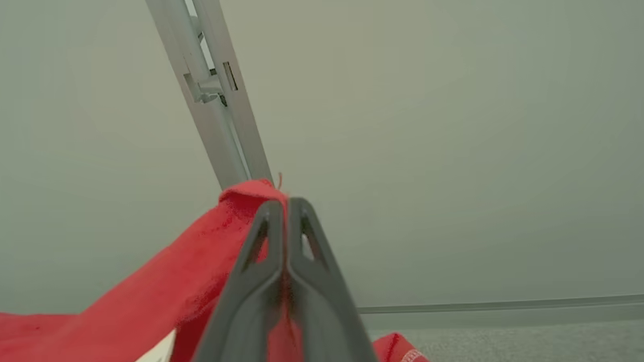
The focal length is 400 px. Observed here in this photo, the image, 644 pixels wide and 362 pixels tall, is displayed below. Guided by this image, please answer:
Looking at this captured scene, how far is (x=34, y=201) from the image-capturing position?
541mm

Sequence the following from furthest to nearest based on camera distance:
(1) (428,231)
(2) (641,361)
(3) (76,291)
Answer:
(3) (76,291) > (1) (428,231) > (2) (641,361)

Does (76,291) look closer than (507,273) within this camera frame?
No

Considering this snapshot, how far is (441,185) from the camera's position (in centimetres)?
50.5

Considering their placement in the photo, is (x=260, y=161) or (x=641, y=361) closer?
(x=641, y=361)

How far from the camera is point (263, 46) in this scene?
1.421ft

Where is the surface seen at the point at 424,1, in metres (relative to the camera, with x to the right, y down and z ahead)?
(0.100, -0.177, 0.405)

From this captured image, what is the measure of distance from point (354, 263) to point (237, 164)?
221mm

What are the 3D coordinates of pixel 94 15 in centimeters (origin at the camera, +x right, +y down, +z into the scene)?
(-25.5, -18.6, 41.1)

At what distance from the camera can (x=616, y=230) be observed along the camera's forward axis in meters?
0.519

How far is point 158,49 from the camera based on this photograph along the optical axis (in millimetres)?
429

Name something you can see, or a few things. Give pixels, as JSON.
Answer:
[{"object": "garment", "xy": [23, 359]}]

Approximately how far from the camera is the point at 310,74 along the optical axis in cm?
44.6

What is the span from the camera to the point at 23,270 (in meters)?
0.611

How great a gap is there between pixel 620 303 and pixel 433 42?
439 millimetres

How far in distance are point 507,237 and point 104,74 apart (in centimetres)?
54.1

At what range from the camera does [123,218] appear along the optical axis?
54.6 cm

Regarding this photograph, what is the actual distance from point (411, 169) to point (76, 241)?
508 millimetres
